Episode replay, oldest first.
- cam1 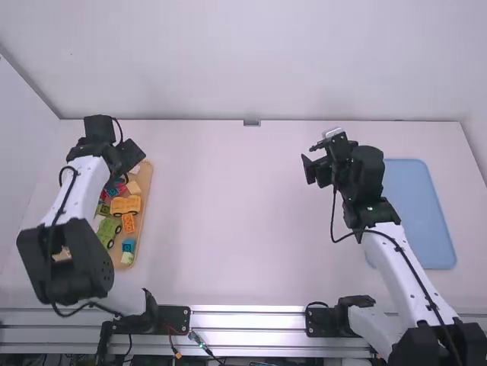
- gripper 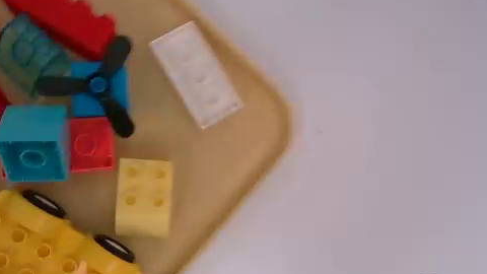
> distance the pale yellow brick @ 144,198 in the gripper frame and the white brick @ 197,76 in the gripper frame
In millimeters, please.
roughly 84 mm
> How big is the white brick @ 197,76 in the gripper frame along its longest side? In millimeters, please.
roughly 64 mm
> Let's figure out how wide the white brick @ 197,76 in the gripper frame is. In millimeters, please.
roughly 33 mm
